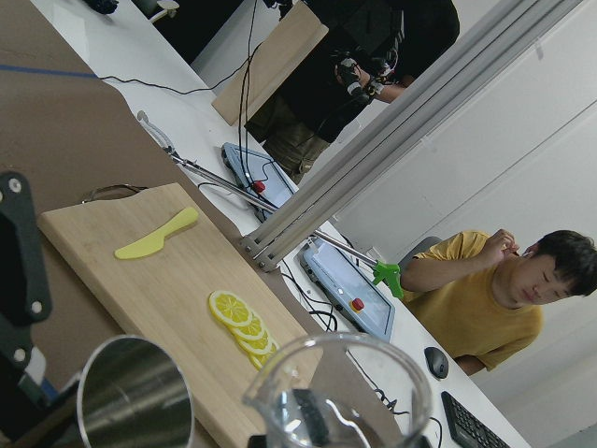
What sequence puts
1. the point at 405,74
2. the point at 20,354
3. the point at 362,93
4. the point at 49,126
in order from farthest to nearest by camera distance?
the point at 405,74, the point at 362,93, the point at 49,126, the point at 20,354

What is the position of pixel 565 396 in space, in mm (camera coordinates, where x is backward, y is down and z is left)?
(-2092, 837, -1300)

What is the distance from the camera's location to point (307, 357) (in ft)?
0.535

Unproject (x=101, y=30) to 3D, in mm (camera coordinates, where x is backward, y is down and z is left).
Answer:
(-1084, -487, 496)

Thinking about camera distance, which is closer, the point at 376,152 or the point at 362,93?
the point at 376,152

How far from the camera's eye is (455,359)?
61.84 inches

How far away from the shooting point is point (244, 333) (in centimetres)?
51.4

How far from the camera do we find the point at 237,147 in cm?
113.8

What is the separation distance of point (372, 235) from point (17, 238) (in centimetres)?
250.9

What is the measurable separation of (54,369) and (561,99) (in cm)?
246.4

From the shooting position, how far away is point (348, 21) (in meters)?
1.136

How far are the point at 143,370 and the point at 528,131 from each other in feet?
8.132

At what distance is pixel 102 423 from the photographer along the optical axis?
0.148 metres

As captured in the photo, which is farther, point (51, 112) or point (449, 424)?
point (449, 424)

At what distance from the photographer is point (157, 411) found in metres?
0.155

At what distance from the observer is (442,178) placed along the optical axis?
94.84 inches

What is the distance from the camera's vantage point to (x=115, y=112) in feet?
2.207

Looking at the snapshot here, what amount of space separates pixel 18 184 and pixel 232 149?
97.4 cm

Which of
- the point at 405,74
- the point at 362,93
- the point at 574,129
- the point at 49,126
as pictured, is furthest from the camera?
the point at 574,129

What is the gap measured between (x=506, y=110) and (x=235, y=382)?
2237 mm

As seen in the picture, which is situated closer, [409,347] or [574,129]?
[409,347]

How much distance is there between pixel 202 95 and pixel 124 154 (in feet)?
2.403

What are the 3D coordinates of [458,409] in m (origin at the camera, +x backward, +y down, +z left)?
(-1.108, 0.475, -0.410)
